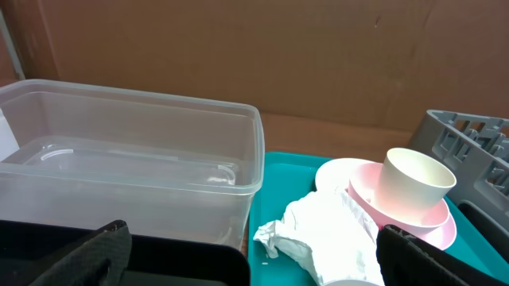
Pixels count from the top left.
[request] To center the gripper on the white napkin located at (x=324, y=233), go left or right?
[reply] right
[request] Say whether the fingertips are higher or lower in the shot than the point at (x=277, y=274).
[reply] higher
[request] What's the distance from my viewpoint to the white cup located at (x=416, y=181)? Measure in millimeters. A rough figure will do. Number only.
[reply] 283
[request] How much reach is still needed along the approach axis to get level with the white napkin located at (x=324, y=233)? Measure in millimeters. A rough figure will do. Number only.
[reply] 127
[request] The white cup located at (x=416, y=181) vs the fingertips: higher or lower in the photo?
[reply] higher
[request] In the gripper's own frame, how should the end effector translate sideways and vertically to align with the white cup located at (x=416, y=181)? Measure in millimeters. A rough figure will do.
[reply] right 178; down 90
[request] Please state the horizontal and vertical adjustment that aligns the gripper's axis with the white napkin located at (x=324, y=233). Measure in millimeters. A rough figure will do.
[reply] right 71; down 127
